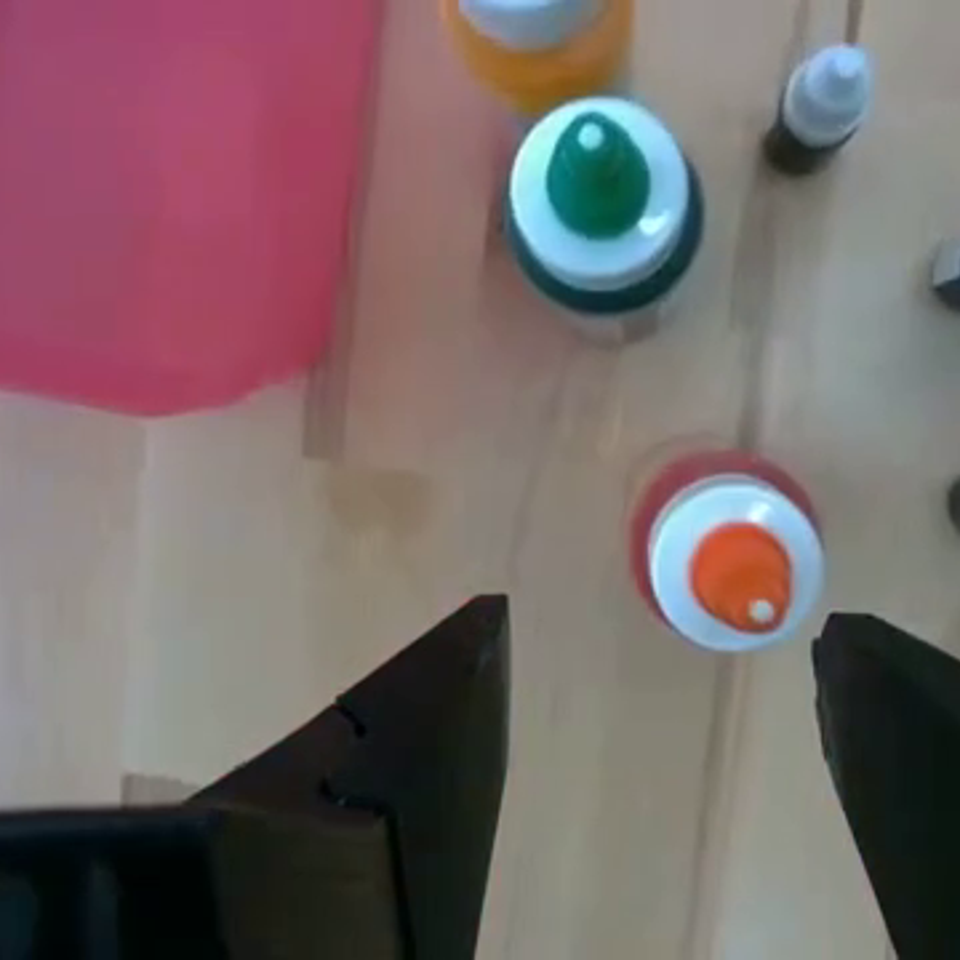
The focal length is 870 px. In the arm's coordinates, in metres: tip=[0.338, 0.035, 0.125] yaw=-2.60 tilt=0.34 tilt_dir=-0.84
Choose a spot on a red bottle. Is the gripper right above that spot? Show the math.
Red bottle: pixel (726, 553)
Spot straight below the gripper: (671, 612)
Error right in the image ≈ 0.008 m
Error up in the image ≈ 0.009 m
Image right, in the arm's axes = (cos(yaw), sin(yaw)) = (cos(-2.60), sin(-2.60)) = (-0.857, -0.516)
Image up, in the arm's axes = (-sin(yaw), cos(yaw)) = (0.516, -0.857)
Move = error right × image right + error up × image up = 0.008 × (-0.857, -0.516) + 0.009 × (0.516, -0.857) = (-0.002, -0.012) m
New position = tip + move = (0.338, 0.035) + (-0.002, -0.012) = (0.336, 0.023) m
Length of the move = √((-0.002)² + (-0.012)²) = 0.012 m
Lined up (within 0.02 m)? 0.012 < 0.02, so yes
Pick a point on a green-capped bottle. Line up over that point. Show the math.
Green-capped bottle: pixel (601, 198)
Spot straight below the gripper: (671, 612)
Error right in the image ≈ -0.011 m
Error up in the image ≈ 0.060 m
Image right, in the arm's axes = (cos(yaw), sin(yaw)) = (cos(-2.60), sin(-2.60)) = (-0.857, -0.516)
Image up, in the arm's axes = (-sin(yaw), cos(yaw)) = (0.516, -0.857)
Move = error right × image right + error up × image up = -0.011 × (-0.857, -0.516) + 0.060 × (0.516, -0.857) = (0.040, -0.046) m
New position = tip + move = (0.338, 0.035) + (0.040, -0.046) = (0.378, -0.011) m
Length of the move = √(0.040² + (-0.046)²) = 0.061 m
Lined up already (within 0.02 m)? 0.061 ≥ 0.02, so no
